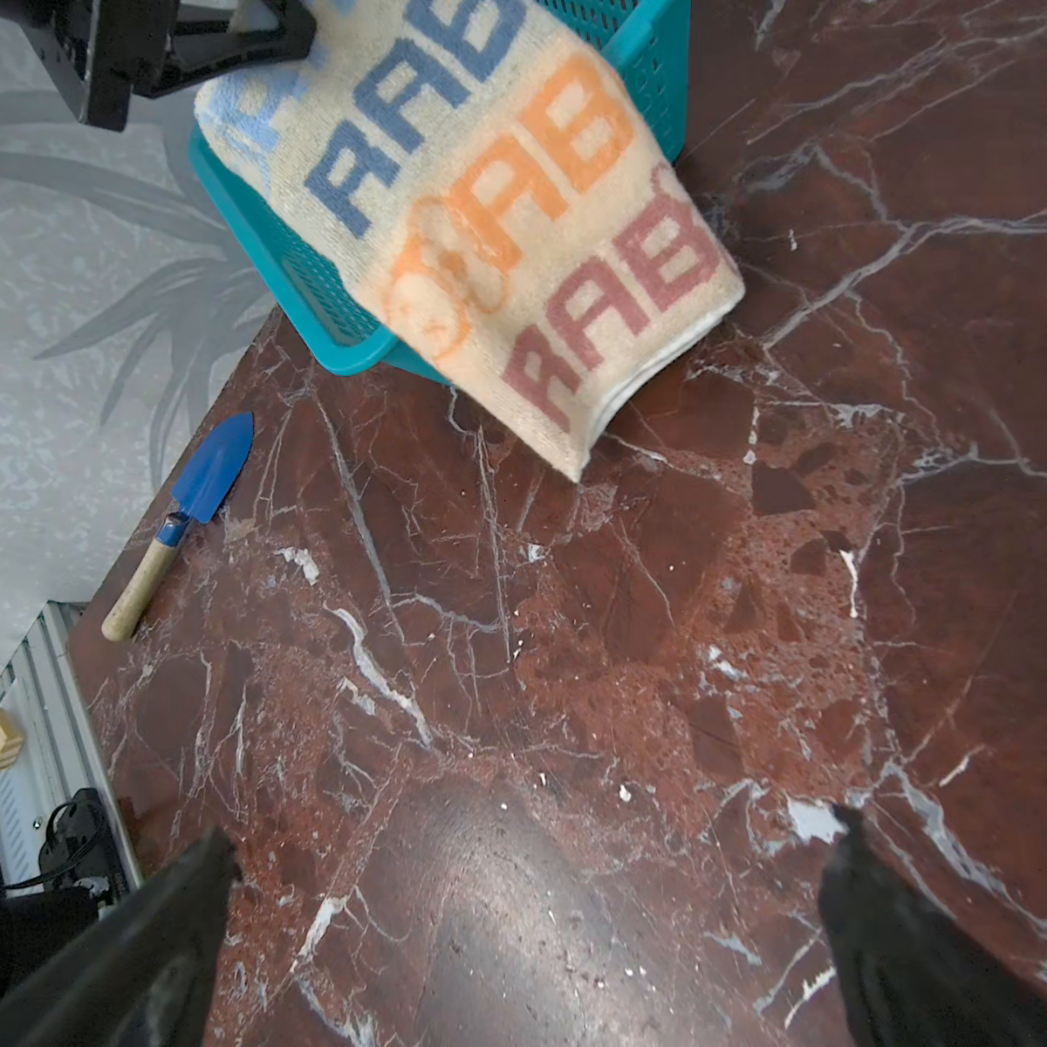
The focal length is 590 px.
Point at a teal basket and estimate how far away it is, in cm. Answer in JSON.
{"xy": [652, 45], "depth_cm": 26.2}
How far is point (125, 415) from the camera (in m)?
0.564
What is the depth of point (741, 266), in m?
0.315
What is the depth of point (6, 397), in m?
0.500
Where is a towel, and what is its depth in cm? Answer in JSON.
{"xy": [454, 150], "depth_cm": 25.2}
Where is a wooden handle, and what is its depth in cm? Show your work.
Position in the image: (140, 591)
Edges: (110, 640), (164, 544)
Size in pixels = sqrt((164 - 110)^2 + (640 - 544)^2) = 110 px
Actual size ≈ 8.7 cm
Distance = focal length * actual size / size in pixels = 590 * 8.7 / 110 = 46.7 cm
